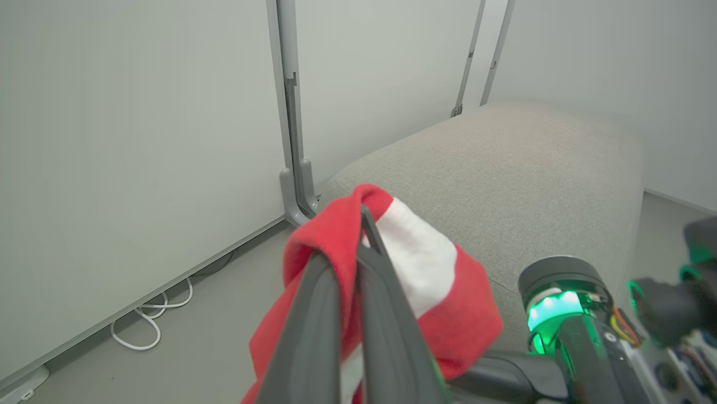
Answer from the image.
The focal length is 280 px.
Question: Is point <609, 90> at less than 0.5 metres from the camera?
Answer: No.

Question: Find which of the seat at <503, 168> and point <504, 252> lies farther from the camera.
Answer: seat at <503, 168>

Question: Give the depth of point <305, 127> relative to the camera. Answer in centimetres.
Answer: 80

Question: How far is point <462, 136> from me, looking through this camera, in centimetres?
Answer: 73

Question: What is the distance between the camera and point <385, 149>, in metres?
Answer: 0.70

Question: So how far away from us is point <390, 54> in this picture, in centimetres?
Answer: 95

